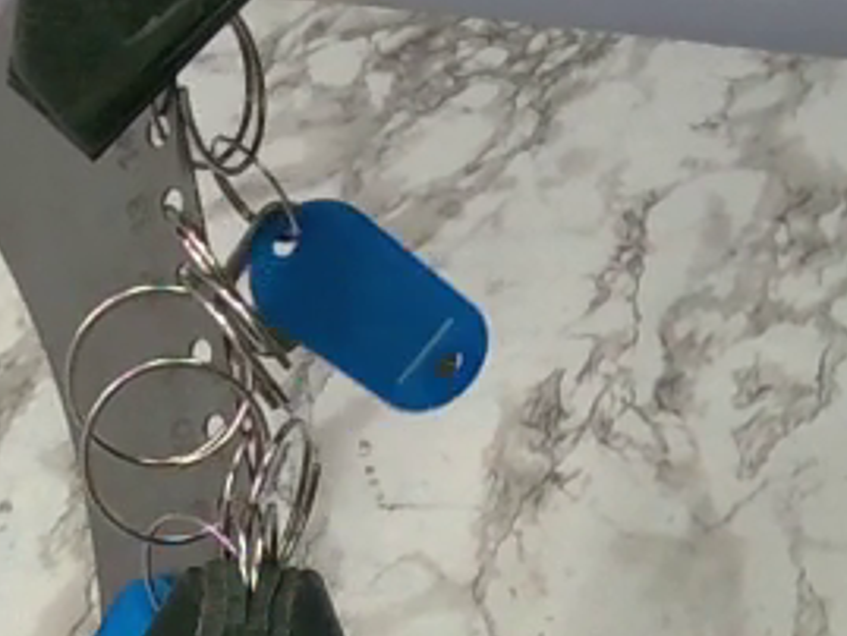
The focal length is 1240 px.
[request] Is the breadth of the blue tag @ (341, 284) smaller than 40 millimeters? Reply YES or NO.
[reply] YES
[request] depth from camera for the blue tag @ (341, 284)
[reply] roughly 18.8 centimeters
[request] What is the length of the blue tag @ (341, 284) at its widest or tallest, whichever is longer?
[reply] roughly 4.0 centimeters
